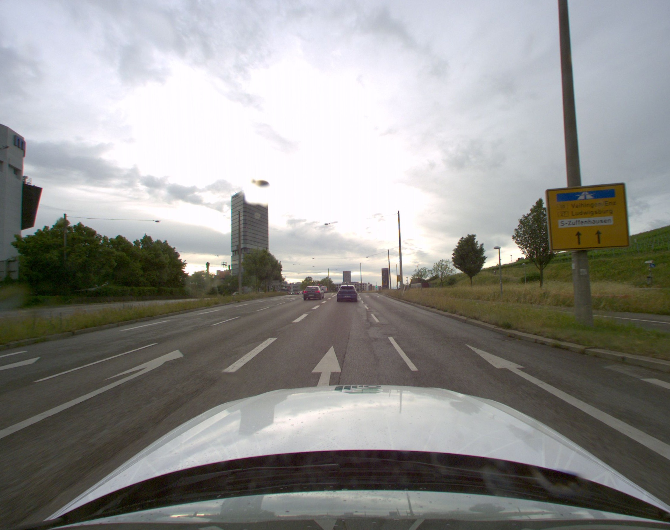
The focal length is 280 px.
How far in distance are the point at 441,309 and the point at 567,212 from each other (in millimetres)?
7073

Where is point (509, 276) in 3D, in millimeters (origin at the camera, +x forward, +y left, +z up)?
(51378, -33034, -2237)

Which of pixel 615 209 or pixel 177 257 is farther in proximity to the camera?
pixel 177 257

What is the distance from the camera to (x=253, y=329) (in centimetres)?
941

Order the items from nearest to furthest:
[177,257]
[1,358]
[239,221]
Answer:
[1,358], [239,221], [177,257]

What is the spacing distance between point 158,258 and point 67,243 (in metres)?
21.1

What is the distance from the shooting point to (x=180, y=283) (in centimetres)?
7076

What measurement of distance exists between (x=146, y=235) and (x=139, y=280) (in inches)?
403

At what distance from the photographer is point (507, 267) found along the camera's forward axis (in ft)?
225

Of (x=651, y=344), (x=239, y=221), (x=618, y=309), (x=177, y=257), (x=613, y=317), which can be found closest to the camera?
(x=651, y=344)

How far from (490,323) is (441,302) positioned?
7.32m

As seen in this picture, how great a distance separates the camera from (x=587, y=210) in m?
7.59

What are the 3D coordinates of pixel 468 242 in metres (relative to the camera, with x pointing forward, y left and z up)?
(34.14, -16.56, 2.71)

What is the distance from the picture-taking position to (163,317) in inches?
607

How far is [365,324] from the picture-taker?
31.3 ft

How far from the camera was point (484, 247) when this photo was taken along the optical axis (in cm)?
3407

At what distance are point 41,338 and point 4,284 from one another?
32.7 metres

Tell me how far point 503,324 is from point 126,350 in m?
10.1

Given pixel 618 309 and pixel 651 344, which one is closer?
pixel 651 344

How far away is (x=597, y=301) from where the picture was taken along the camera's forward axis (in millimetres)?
11702

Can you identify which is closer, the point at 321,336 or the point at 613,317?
the point at 321,336

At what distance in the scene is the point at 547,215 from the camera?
25.3 ft

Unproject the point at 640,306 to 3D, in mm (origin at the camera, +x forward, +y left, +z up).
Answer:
(10353, -12107, -1607)
